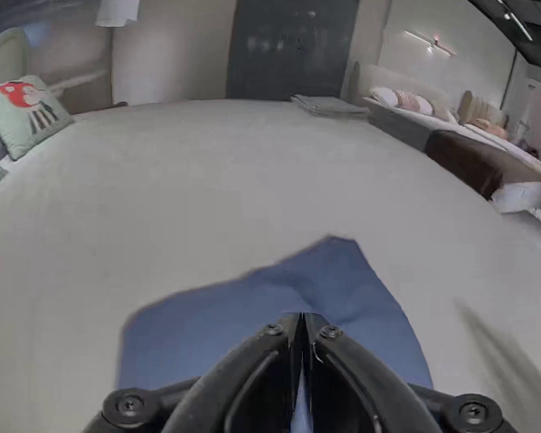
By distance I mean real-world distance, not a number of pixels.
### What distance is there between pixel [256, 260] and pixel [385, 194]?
I'd say 11.5 in.

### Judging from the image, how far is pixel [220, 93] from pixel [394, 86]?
I'd say 85.2 in.

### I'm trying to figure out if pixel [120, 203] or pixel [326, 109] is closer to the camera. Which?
It's pixel [120, 203].

